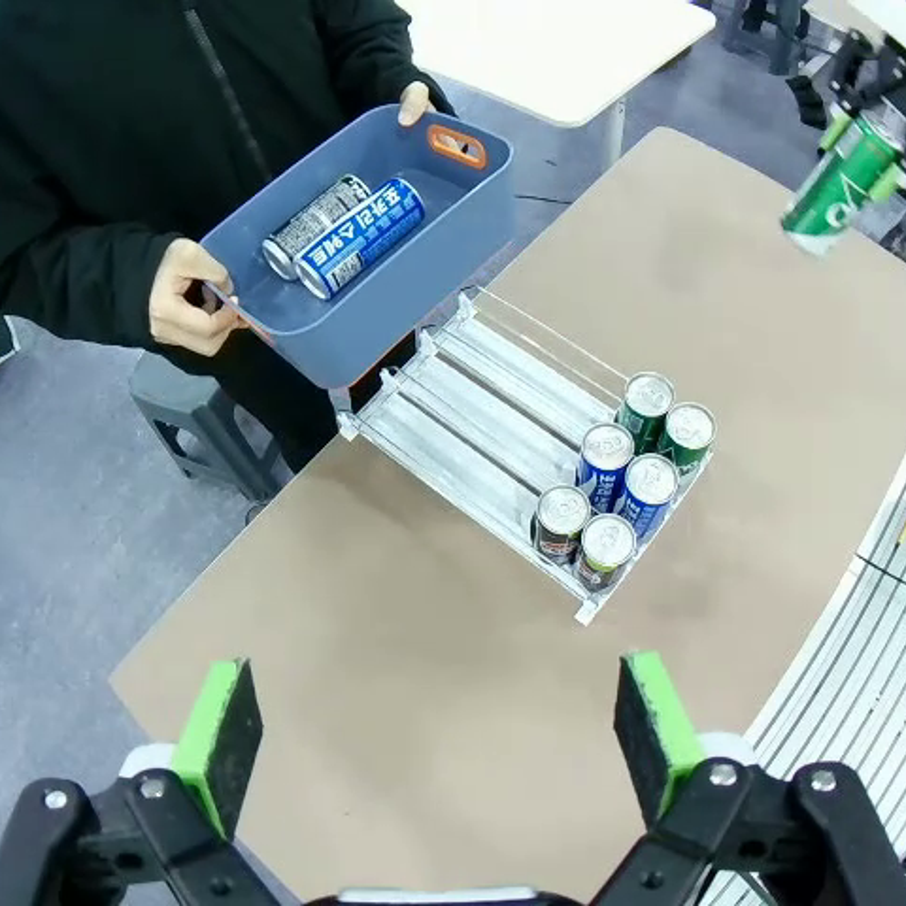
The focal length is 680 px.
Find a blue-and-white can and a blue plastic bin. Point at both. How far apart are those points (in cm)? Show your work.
Blue-and-white can: at (652, 476), depth ~ 62.4 cm
Blue plastic bin: at (333, 340), depth ~ 56.0 cm
Offset in the image plane ~ 31.4 cm
Depth offset = 62.4 - 56.0 = 6.4 cm
Distance = sqrt(offset in the image plane**2 + depth offset**2) = sqrt(31.4**2 + 6.4**2) = 32.0 cm
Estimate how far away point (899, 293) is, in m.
0.846
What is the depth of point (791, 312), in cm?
84.8
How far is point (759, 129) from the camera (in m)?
2.287
